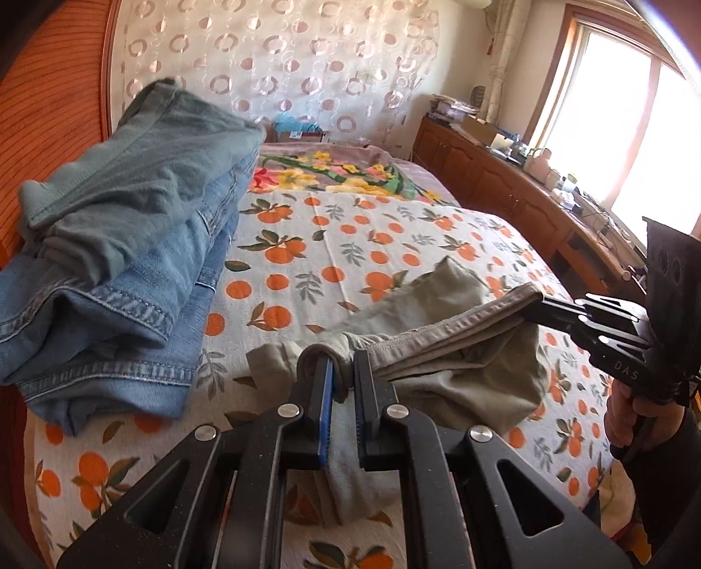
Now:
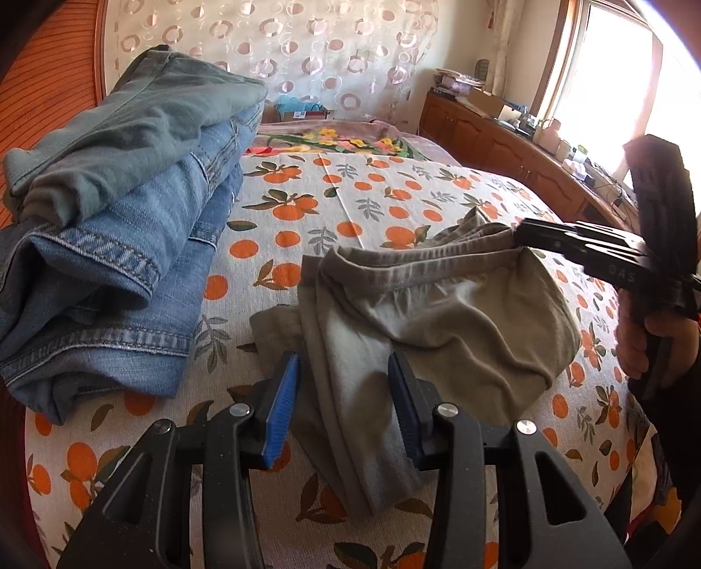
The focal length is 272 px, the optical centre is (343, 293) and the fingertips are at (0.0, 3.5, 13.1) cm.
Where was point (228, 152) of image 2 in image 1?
[227, 203]
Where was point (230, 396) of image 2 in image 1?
[227, 419]
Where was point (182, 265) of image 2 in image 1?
[187, 307]
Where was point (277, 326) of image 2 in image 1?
[266, 362]
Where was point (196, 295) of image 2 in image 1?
[198, 334]
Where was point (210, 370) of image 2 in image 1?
[210, 398]
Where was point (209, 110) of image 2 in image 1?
[212, 169]
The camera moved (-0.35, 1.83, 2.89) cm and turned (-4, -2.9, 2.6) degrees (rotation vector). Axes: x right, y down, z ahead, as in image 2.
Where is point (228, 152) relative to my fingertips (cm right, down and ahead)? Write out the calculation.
Same point in image 1: (227, 203)
Lens distortion: too large to triangulate
Depth by eye: about 15.1 cm
Right of the camera: about -7.7 cm
Down from the camera: about -9.4 cm
Offset = (right, down, depth) - fingertips = (-7.7, -9.4, 15.1) - (0.0, 3.5, 13.1) = (-7.7, -12.9, 2.0) cm
Between the fingers? no
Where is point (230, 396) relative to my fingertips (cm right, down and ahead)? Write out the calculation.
Same point in image 1: (227, 419)
Lens distortion: too large to triangulate
Depth by eye: about 12.1 cm
Right of the camera: about -5.7 cm
Down from the camera: about 5.2 cm
Offset = (right, down, depth) - fingertips = (-5.7, 5.2, 12.1) - (0.0, 3.5, 13.1) = (-5.7, 1.7, -1.0) cm
Between the fingers? no
